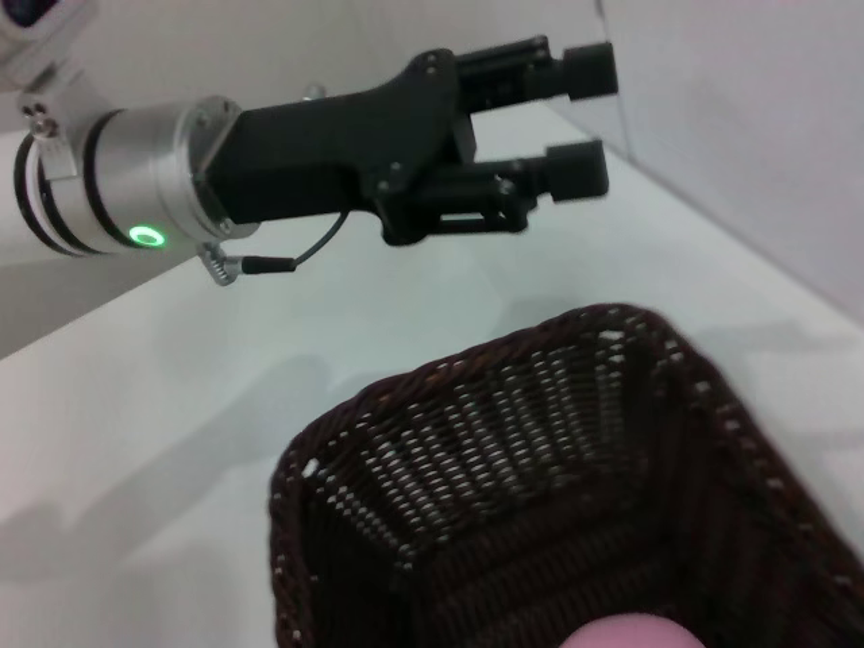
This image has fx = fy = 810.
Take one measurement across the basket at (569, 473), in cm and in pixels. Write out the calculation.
Actual span ≈ 29.7 cm
Edge pixels: (274, 476), (793, 476)
Span in the image = 793 − 274 = 519 px
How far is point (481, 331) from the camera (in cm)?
72.1
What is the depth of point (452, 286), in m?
0.77
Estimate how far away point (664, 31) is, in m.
0.64
